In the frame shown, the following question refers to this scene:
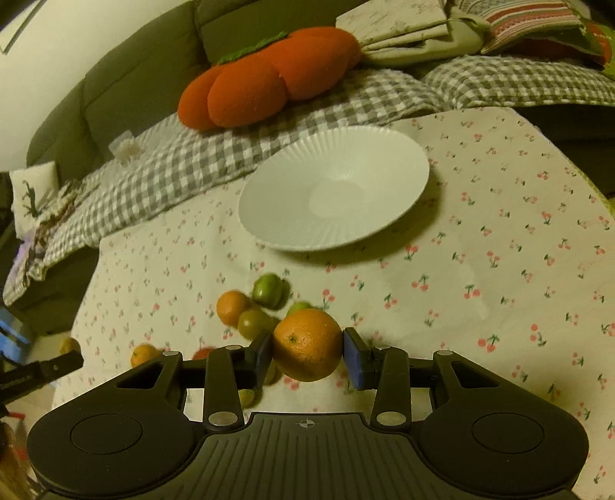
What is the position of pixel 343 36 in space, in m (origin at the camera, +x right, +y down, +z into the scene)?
(0.062, -0.397, 0.377)

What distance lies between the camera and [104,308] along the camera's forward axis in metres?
0.366

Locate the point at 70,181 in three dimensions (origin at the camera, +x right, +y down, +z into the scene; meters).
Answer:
(-0.925, -0.332, 0.798)

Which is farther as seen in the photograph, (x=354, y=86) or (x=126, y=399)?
(x=354, y=86)

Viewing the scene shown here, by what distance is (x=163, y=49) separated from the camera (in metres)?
0.673

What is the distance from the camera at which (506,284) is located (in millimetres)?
192

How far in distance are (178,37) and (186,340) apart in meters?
0.977

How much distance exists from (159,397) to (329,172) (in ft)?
1.078

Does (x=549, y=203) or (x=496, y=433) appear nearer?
(x=496, y=433)

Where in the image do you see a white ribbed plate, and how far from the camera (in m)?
(334,189), 0.331 m

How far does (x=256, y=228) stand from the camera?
284 millimetres

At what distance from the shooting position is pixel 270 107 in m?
0.377

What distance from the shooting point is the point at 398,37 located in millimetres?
416

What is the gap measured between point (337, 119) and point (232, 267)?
26.5 cm

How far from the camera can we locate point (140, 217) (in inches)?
18.41

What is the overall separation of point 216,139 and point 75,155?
948mm

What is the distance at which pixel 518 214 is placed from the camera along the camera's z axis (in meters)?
0.224

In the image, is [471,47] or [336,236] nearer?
[336,236]
